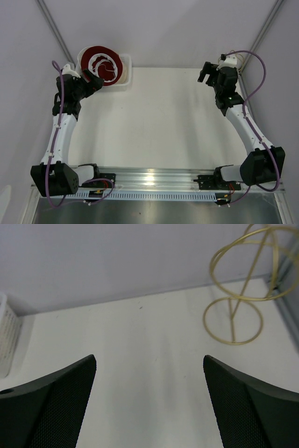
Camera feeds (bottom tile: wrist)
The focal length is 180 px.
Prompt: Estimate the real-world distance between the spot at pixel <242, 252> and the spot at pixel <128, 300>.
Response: about 334 millimetres

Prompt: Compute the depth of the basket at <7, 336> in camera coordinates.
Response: about 511 millimetres

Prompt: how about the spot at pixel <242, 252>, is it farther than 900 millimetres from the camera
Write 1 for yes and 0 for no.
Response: 0

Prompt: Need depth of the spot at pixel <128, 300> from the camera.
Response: about 559 millimetres

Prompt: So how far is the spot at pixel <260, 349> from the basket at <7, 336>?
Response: about 669 millimetres

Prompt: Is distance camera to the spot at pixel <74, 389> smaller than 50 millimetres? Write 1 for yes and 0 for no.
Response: 0

